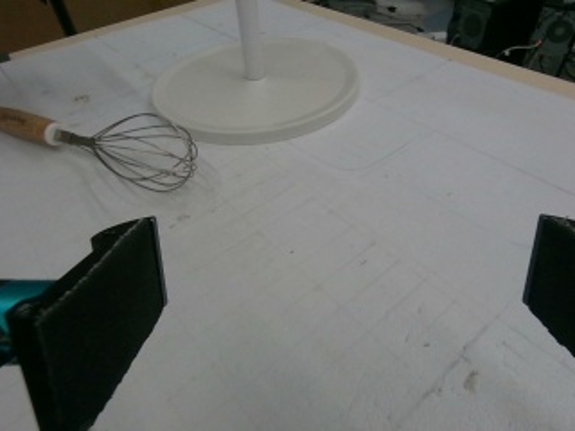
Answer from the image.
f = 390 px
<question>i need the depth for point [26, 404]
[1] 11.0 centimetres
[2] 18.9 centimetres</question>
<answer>2</answer>
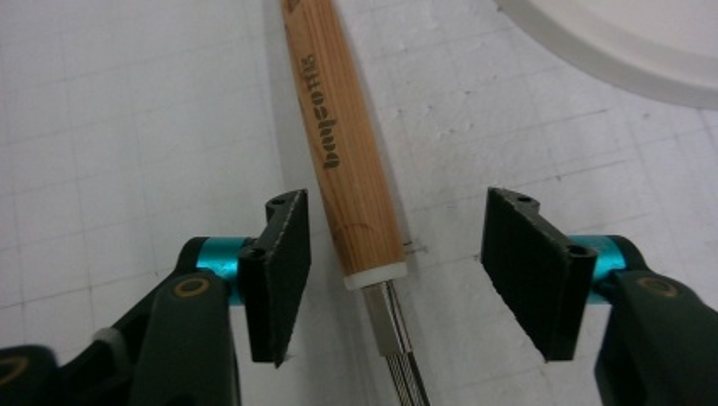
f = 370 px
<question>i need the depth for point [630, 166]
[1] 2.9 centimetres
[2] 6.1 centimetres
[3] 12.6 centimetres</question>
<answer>3</answer>
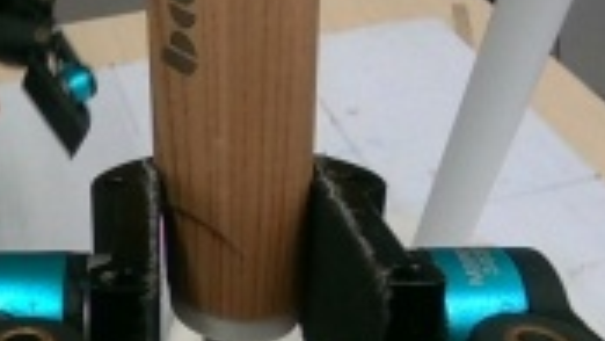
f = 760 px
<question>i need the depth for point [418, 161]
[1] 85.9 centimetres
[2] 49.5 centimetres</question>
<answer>2</answer>
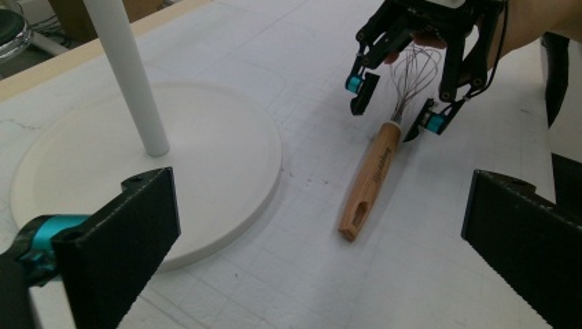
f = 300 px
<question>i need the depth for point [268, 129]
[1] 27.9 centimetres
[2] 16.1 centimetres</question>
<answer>1</answer>
